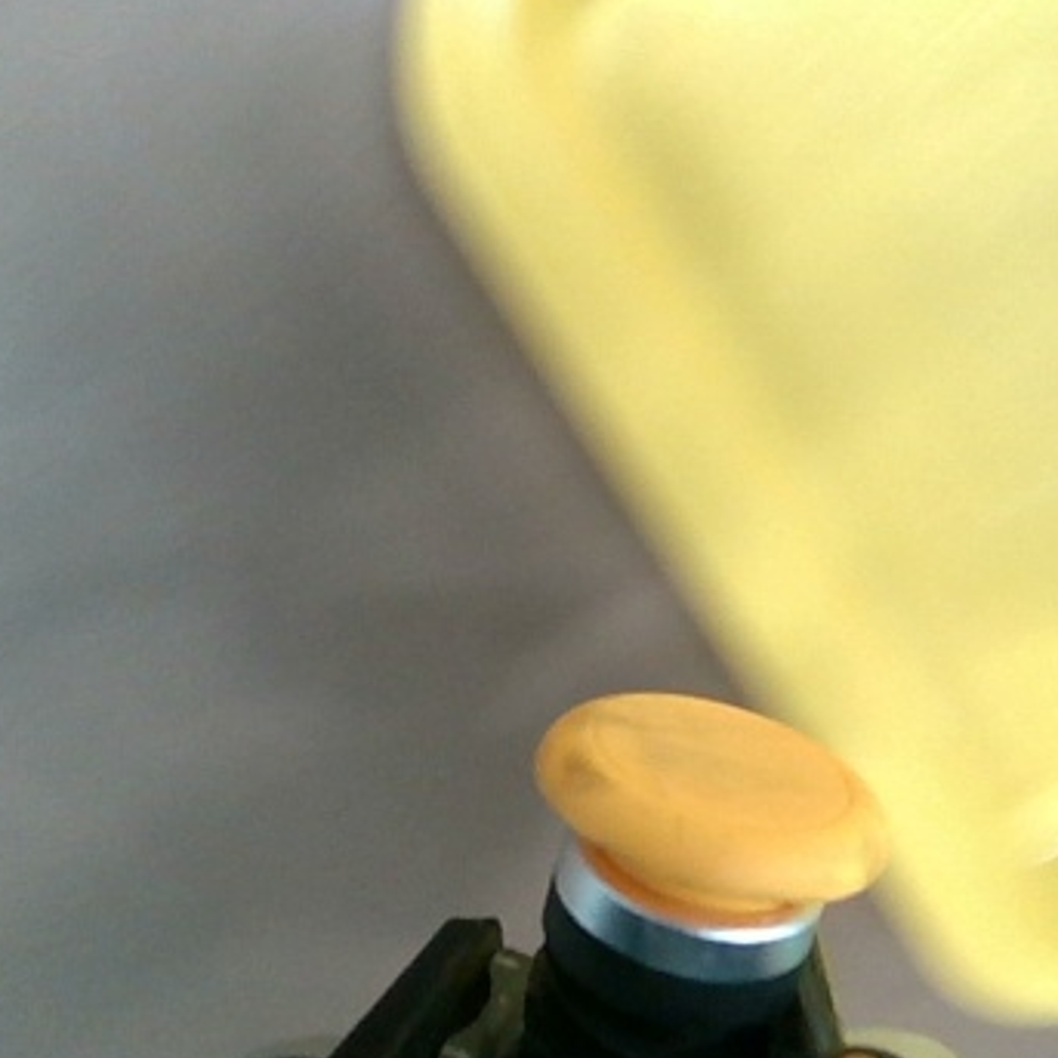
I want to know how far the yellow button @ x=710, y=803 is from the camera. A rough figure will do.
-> 5 in.
